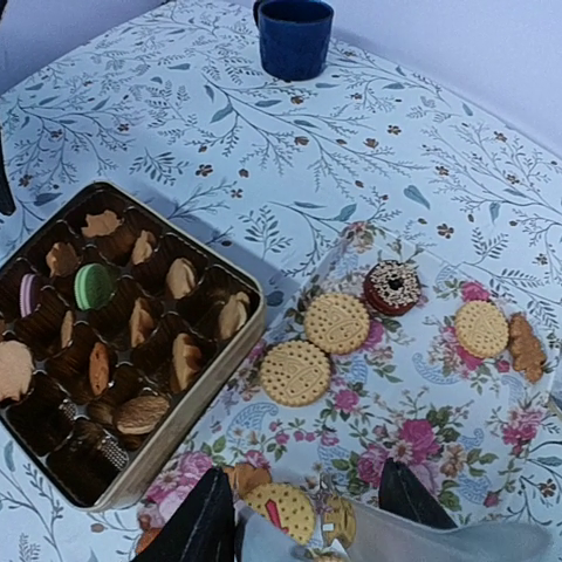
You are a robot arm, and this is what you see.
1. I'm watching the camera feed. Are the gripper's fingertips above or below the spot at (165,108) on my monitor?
below
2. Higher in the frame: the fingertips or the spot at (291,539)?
the fingertips
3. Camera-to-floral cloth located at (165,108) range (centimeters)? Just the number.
41.7
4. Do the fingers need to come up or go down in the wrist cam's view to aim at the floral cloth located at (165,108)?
up
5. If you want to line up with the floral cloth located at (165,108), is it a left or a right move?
left
